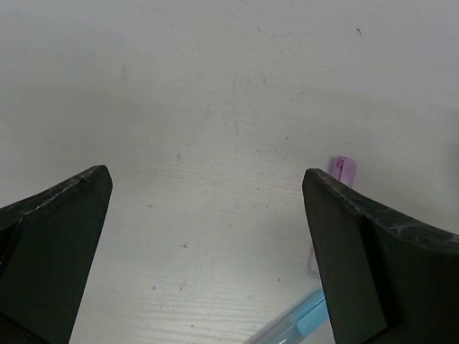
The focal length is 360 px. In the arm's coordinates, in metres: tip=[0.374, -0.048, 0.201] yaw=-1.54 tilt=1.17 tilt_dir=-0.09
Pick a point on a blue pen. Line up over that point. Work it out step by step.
Blue pen: pixel (309, 314)
Spot straight below the gripper: (158, 205)
Error right in the picture ~ 0.138 m
Error up in the picture ~ -0.095 m
Picture right, in the arm's axes = (cos(yaw), sin(yaw)) = (cos(-1.54), sin(-1.54)) = (0.031, -1.000)
Picture up, in the arm's axes = (-sin(yaw), cos(yaw)) = (1.000, 0.031)
Move = error right * picture right + error up * picture up = 0.138 * (0.031, -1.000) + (-0.095) * (1.000, 0.031) = (-0.091, -0.141) m
Target = tip + move = (0.374, -0.048) + (-0.091, -0.141) = (0.283, -0.189) m
Length of the move = sqrt((-0.091)**2 + (-0.141)**2) = 0.168 m
Lined up before the move (within 0.02 m)? 0.168 >= 0.02, so no
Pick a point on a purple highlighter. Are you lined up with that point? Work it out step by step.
Purple highlighter: pixel (344, 167)
Spot straight below the gripper: (158, 205)
Error right in the picture ~ 0.187 m
Error up in the picture ~ 0.042 m
Picture right, in the arm's axes = (cos(yaw), sin(yaw)) = (cos(-1.54), sin(-1.54)) = (0.031, -1.000)
Picture up, in the arm's axes = (-sin(yaw), cos(yaw)) = (1.000, 0.031)
Move = error right * picture right + error up * picture up = 0.187 * (0.031, -1.000) + 0.042 * (1.000, 0.031) = (0.048, -0.186) m
Target = tip + move = (0.374, -0.048) + (0.048, -0.186) = (0.422, -0.234) m
Length of the move = sqrt(0.048**2 + (-0.186)**2) = 0.192 m
Lined up (within 0.02 m)? 0.192 >= 0.02, so no
